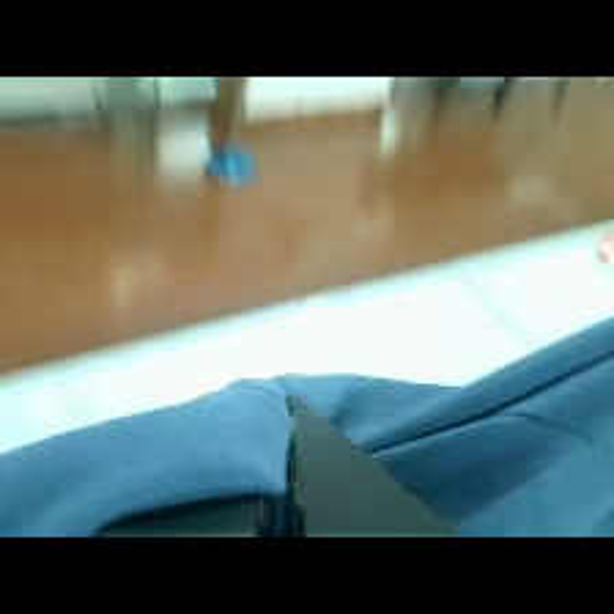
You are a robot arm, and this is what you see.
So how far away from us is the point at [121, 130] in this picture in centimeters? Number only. 134
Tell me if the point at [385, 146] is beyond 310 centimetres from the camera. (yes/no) no
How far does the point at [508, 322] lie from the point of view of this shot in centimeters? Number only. 109
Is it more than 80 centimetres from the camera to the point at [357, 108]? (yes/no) yes
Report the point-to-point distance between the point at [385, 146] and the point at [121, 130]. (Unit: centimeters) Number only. 56
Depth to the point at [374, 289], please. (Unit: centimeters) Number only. 109
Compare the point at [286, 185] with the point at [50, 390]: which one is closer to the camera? point at [50, 390]
